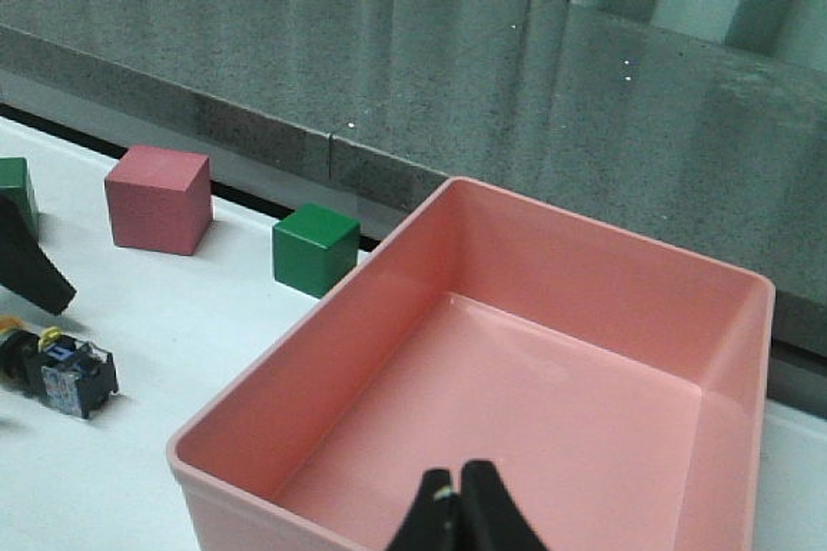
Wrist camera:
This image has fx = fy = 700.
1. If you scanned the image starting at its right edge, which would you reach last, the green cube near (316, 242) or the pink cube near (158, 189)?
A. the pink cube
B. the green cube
A
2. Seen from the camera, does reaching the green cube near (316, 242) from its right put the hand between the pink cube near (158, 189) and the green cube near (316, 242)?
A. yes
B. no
B
